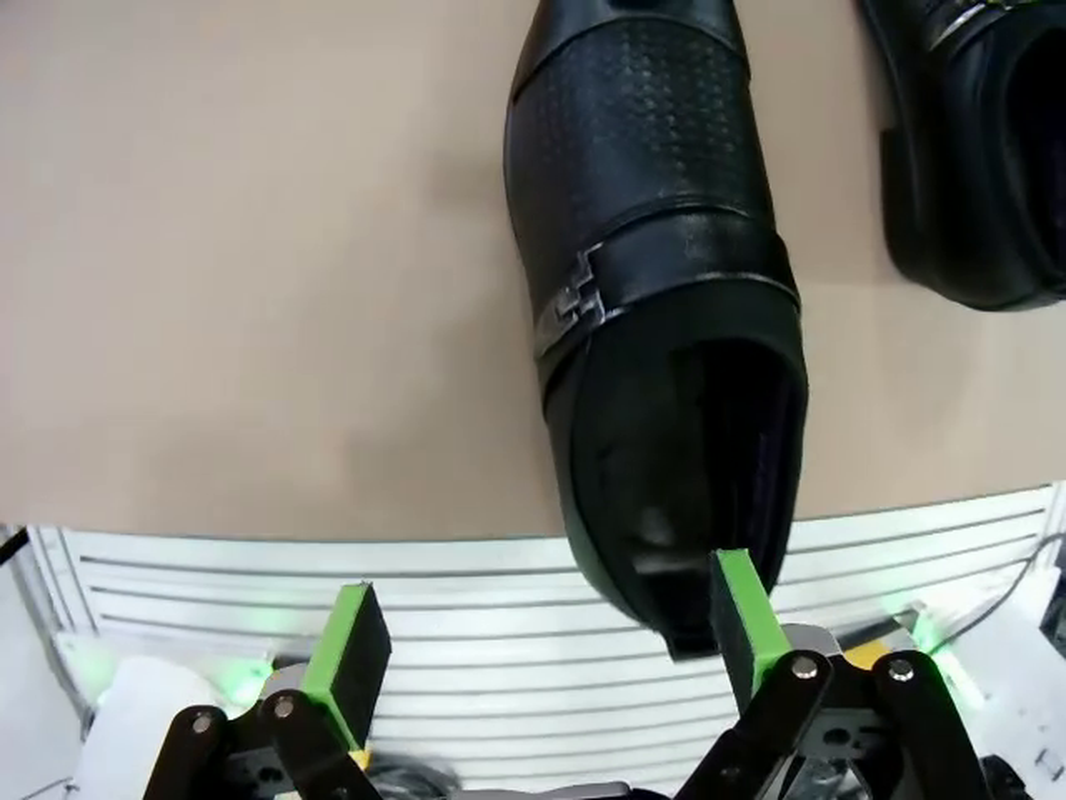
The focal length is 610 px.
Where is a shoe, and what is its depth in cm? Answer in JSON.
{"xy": [663, 295], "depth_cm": 15.0}
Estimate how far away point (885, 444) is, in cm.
27.3
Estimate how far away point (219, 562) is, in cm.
41.5
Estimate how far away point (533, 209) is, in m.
0.186
